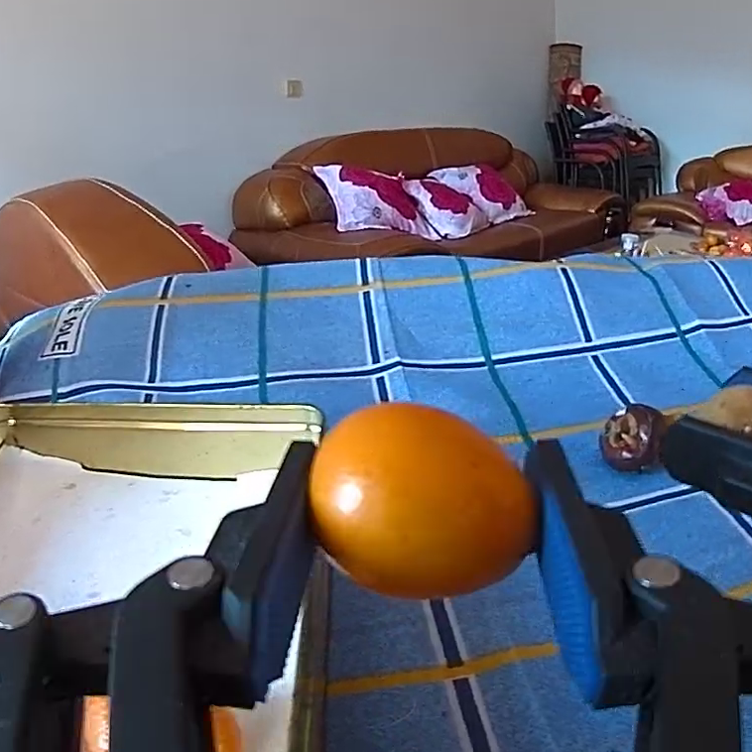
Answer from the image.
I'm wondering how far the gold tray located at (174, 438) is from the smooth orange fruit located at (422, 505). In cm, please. ~23.3 cm
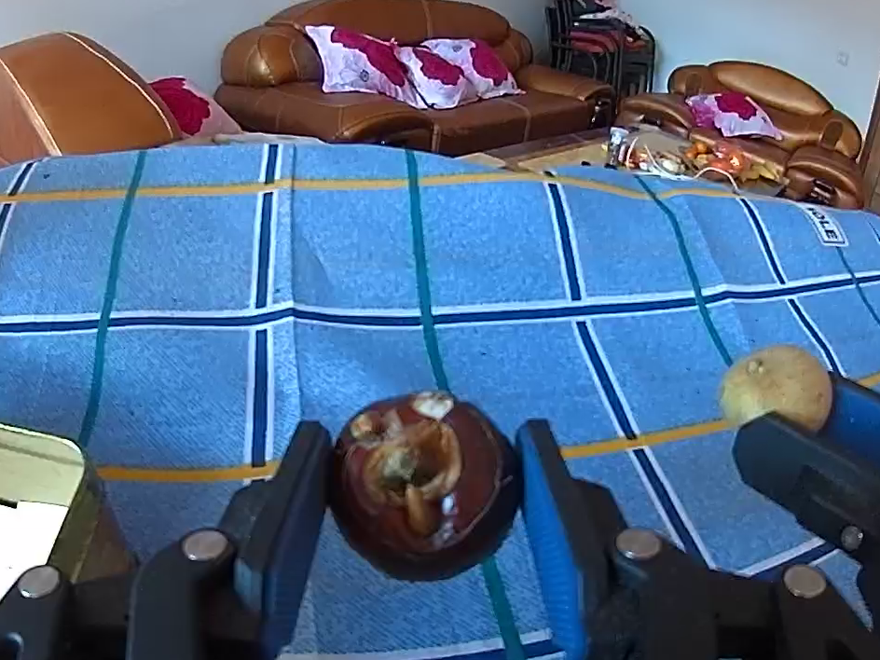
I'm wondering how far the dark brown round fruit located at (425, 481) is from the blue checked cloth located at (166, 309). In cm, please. ~19.3 cm
